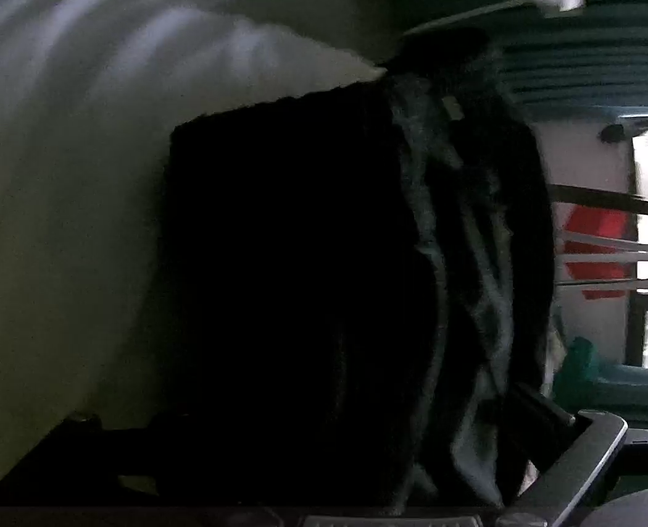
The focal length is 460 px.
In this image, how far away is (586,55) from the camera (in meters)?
1.542

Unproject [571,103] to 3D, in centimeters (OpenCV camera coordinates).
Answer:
(97.2, -66.1, 160.3)

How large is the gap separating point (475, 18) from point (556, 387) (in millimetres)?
1571

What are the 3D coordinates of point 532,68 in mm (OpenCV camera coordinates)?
(833, -818, 1663)

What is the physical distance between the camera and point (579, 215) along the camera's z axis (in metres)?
1.385

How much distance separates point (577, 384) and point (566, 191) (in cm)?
91.1

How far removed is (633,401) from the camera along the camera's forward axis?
5.264 feet

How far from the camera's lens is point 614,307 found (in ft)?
5.668

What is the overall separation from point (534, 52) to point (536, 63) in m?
0.055

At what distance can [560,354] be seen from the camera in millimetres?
1628

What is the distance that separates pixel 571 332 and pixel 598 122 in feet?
2.997

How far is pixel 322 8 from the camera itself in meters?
1.298

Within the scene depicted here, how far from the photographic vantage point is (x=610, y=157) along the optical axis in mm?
1632

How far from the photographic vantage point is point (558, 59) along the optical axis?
1606 millimetres

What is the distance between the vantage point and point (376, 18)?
1.590m

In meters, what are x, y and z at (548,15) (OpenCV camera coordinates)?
(0.859, -1.016, 1.521)
